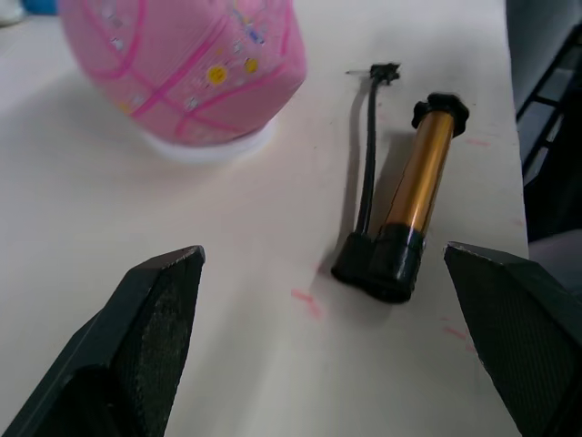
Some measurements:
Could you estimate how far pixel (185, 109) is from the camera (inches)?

I'd say 8.4 inches.

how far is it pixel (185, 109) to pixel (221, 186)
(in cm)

Around 6.6 centimetres.

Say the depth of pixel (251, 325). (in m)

I'd say 0.190 metres.

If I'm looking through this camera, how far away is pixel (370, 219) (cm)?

It's about 24.5 centimetres away.

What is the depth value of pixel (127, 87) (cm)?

That's 20.1 centimetres.

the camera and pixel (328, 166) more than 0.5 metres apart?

no

